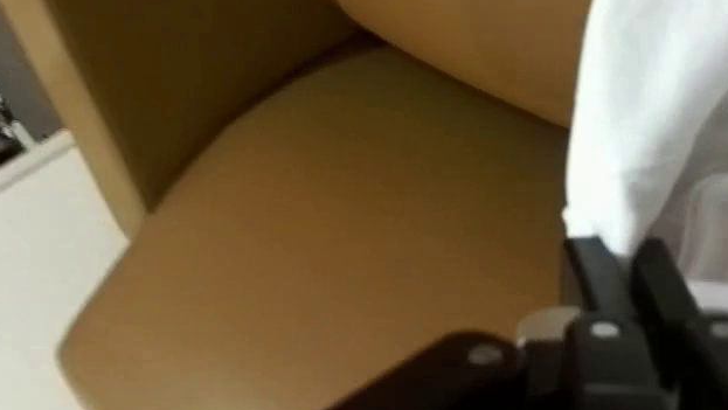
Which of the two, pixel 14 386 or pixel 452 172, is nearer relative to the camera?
pixel 452 172

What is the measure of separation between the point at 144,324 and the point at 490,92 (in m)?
0.388

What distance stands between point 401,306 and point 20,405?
0.518m

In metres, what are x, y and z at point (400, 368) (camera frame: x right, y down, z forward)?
(0.005, 0.022, 0.116)

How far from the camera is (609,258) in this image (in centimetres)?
15.2

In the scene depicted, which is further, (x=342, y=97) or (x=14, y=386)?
(x=14, y=386)

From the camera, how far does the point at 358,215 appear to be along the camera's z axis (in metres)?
0.785

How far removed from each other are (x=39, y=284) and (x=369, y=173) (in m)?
0.535

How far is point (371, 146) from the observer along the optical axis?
83.2 cm

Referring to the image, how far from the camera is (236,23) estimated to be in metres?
0.859

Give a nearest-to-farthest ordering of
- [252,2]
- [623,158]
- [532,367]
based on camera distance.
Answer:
1. [532,367]
2. [623,158]
3. [252,2]

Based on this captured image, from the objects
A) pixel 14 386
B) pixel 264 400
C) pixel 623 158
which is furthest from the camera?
pixel 14 386

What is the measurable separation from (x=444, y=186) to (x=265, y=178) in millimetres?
178

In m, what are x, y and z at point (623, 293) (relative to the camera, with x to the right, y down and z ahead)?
(0.044, 0.015, 0.142)

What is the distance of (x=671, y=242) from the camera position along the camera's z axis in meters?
0.164

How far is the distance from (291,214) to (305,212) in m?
0.014

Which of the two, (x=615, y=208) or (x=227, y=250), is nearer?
(x=615, y=208)

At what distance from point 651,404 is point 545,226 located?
0.651 meters

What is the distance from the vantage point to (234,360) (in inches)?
29.87

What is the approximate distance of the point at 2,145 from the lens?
13.713 ft

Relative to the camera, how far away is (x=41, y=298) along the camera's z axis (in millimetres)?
1116

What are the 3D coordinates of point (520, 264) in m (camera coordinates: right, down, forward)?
(0.134, 0.051, 0.719)

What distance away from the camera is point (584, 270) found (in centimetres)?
14.7
